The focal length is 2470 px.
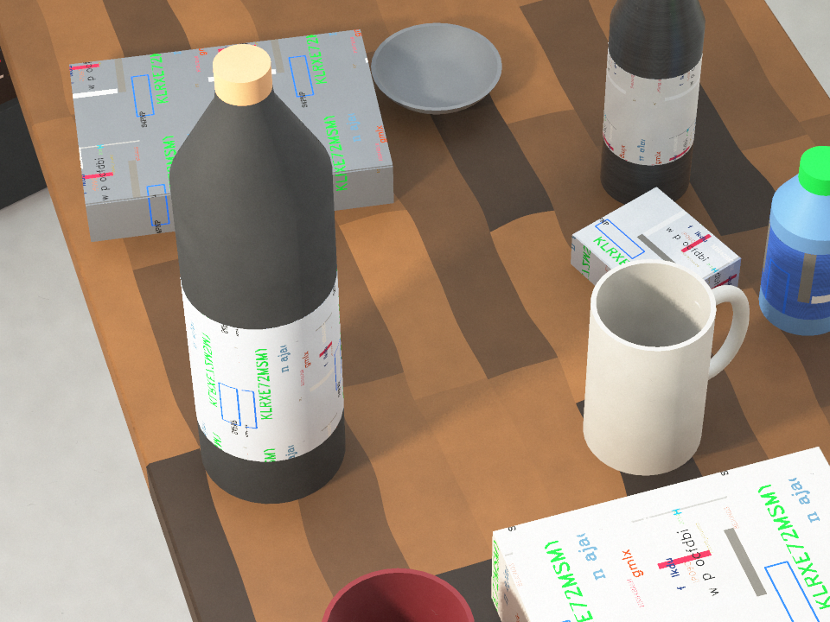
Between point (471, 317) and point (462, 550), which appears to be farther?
point (471, 317)

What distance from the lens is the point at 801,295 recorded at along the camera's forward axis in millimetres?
1534

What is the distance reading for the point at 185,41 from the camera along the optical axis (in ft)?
5.759

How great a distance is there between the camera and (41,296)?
2690 mm

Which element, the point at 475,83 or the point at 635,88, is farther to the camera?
the point at 475,83

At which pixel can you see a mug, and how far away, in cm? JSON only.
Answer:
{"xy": [654, 383], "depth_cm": 142.3}

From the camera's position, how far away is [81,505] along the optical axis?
2.494 m

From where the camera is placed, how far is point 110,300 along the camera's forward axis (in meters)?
1.587

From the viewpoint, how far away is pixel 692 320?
146.5cm

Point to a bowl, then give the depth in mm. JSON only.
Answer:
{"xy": [436, 67], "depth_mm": 1728}

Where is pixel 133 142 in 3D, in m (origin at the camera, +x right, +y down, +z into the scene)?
(-0.186, -0.111, 1.635)

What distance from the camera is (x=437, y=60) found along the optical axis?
1.733 metres

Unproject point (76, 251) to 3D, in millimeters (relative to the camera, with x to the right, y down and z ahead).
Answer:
(-221, -39, 1617)

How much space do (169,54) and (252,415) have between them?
0.374m

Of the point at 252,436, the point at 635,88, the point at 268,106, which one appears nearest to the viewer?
the point at 268,106

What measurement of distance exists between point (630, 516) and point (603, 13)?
0.508 metres

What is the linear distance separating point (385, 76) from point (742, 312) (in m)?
0.359

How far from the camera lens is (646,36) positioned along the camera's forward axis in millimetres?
1533

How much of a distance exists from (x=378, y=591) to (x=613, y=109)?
40.3 cm
